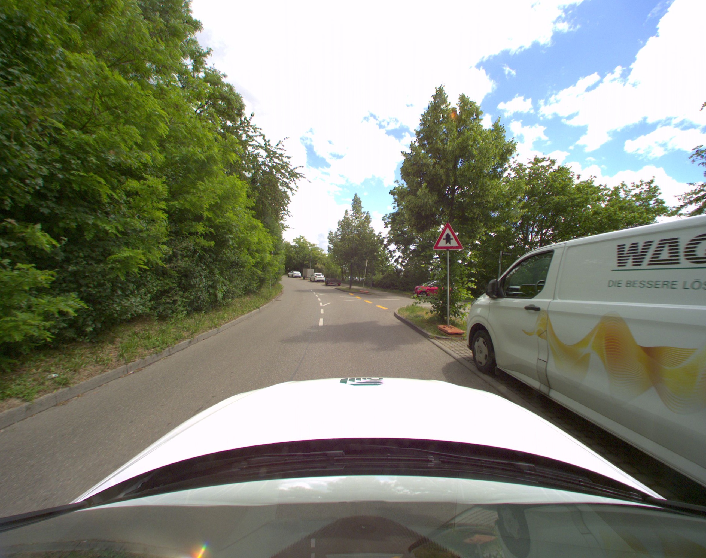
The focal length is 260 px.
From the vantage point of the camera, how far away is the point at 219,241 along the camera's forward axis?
740 centimetres

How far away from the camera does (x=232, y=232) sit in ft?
24.7

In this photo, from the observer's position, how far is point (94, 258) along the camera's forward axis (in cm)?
405

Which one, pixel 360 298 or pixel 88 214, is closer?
pixel 88 214

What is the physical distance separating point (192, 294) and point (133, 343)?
7.17ft

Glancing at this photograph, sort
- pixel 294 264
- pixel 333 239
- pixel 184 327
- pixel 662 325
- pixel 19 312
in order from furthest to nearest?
pixel 294 264, pixel 333 239, pixel 184 327, pixel 19 312, pixel 662 325

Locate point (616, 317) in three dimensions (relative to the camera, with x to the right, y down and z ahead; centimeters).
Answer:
(201, 30, 205)

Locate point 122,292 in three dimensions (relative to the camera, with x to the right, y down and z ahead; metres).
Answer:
(-3.93, 0.25, 4.42)

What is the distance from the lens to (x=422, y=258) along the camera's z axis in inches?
1105

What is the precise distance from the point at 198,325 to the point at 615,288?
7.57 m

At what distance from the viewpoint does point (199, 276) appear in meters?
6.80

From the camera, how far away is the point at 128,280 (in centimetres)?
458

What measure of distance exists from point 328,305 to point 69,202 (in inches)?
441

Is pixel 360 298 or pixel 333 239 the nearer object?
pixel 360 298

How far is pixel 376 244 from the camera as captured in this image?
87.7ft

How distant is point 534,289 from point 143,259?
5.51m

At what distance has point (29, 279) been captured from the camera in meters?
2.87

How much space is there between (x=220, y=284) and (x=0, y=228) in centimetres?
563

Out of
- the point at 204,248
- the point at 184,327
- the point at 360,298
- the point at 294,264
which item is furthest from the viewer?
the point at 294,264

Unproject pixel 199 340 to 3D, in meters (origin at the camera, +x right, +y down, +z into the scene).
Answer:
(-3.80, 1.50, 6.32)

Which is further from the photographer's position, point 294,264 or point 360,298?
point 294,264

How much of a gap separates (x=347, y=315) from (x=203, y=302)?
16.8 ft

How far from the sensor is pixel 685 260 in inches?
68.2
